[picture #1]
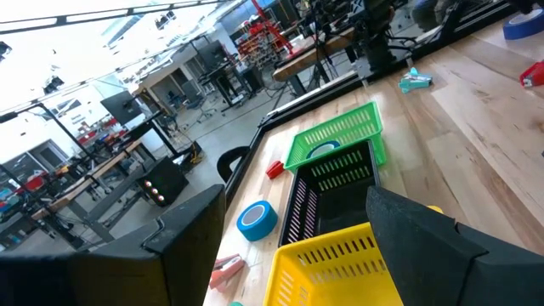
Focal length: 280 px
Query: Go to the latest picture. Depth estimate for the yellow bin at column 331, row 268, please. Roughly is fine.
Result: 11 in
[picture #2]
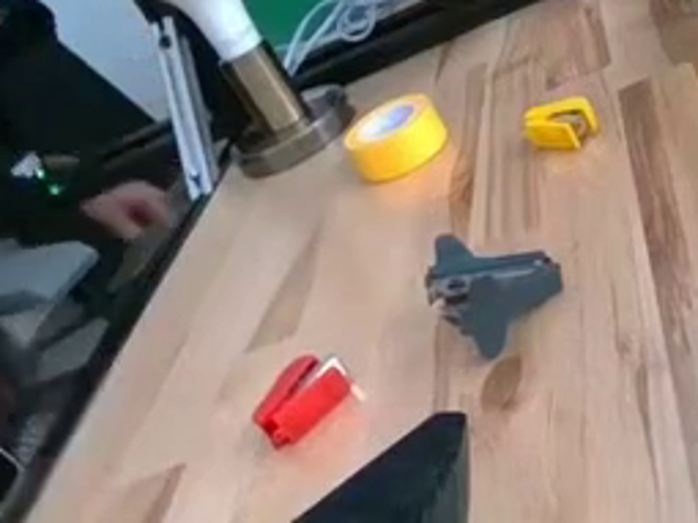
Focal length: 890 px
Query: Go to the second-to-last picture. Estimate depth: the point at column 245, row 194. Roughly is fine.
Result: 22 in
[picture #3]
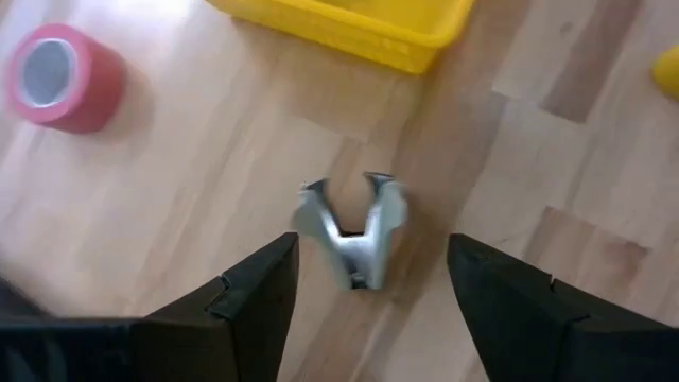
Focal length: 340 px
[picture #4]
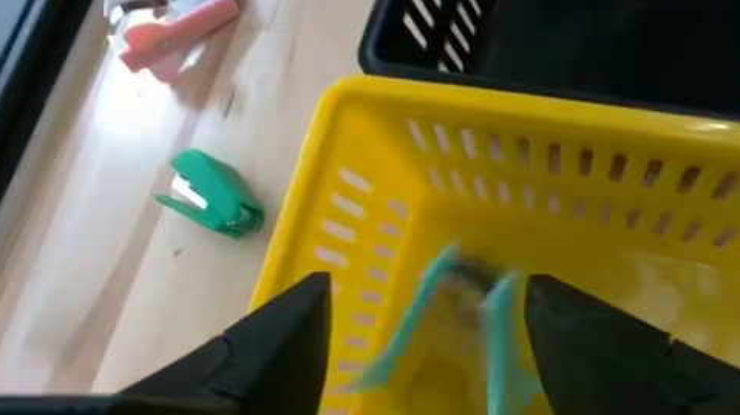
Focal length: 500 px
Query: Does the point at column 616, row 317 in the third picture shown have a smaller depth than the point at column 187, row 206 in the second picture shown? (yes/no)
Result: Yes
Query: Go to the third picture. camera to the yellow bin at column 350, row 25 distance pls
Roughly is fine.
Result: 5 in
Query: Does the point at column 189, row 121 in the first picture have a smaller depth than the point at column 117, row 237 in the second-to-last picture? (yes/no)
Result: No
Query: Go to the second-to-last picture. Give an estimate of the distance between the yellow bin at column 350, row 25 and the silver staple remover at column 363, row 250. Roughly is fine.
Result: 4 in
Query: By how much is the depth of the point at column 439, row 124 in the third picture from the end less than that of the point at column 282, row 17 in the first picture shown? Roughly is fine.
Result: 116 in
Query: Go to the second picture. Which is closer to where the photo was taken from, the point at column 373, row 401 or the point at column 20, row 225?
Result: The point at column 373, row 401
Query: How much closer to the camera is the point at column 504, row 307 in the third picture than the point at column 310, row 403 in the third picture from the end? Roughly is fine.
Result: 12 in
